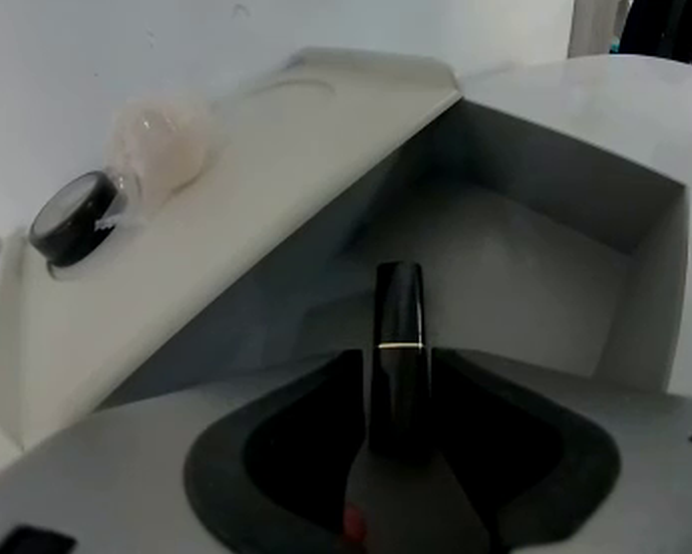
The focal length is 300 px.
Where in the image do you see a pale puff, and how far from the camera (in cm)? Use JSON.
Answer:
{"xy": [161, 143], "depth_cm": 10.8}

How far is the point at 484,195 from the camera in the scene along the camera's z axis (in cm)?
16.1

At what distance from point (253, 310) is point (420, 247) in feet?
0.28

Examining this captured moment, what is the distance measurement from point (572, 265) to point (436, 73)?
12.2cm

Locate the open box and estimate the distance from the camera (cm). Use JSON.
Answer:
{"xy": [650, 263], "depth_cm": 9.4}

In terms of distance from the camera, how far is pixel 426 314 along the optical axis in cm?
13.7

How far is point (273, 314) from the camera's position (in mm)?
150

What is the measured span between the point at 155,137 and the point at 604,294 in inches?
8.23

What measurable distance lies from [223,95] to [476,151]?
0.17 metres

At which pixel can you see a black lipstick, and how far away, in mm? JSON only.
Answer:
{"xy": [396, 324], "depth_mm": 116}

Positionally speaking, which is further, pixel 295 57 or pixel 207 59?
pixel 295 57

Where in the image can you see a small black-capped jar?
[75,215]

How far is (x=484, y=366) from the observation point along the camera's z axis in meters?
0.08

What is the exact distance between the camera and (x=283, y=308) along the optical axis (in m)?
0.15

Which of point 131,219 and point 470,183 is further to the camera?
point 470,183

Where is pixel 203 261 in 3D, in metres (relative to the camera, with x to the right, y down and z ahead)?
(-0.047, -0.004, 0.100)

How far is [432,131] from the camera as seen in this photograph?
0.16 meters

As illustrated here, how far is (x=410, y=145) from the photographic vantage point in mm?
150

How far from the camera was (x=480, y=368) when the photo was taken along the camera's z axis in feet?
0.26

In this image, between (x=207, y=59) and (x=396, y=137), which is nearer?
(x=396, y=137)

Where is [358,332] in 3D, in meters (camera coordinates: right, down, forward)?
(0.005, 0.025, 0.140)
